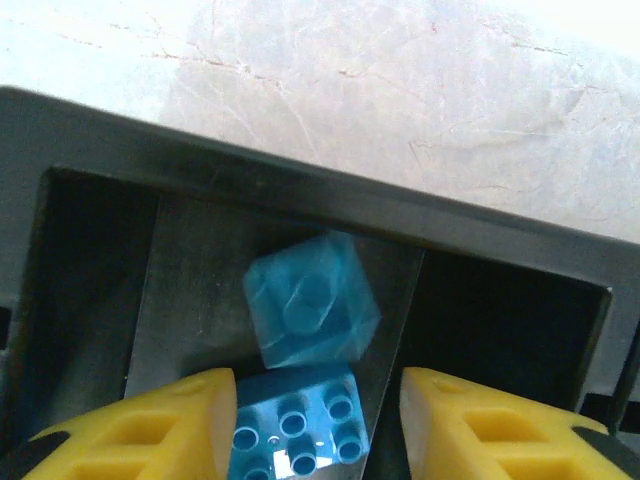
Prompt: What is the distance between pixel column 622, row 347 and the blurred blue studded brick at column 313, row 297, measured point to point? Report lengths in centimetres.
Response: 8.2

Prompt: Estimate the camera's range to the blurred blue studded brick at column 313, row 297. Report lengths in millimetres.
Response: 131

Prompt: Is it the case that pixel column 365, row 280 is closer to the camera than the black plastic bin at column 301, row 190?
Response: Nope.

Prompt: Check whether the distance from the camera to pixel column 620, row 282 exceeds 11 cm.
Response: Nope.

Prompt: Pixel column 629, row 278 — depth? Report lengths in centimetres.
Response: 7.6

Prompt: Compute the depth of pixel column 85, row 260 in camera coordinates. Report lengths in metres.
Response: 0.078

